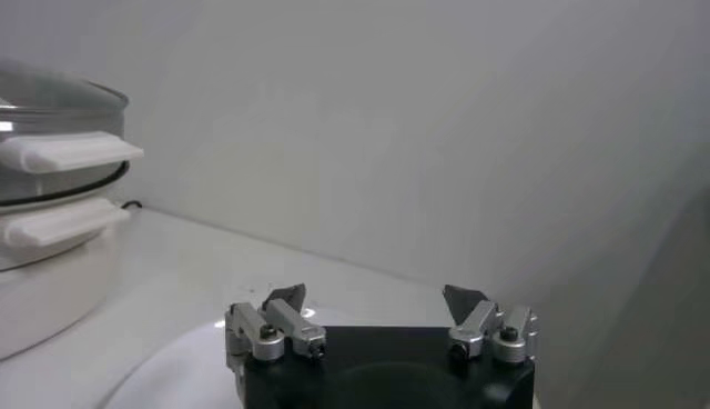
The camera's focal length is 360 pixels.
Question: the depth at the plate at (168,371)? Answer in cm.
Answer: Roughly 32.0 cm from the viewpoint.

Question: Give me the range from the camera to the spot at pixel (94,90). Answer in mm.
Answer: Close to 429 mm.

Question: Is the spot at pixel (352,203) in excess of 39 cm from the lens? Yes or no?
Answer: Yes

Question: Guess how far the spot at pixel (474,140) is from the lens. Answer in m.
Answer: It's about 0.538 m away.

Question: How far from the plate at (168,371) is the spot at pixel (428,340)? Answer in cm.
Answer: That's roughly 28.7 cm.

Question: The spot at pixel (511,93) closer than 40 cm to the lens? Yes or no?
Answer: No

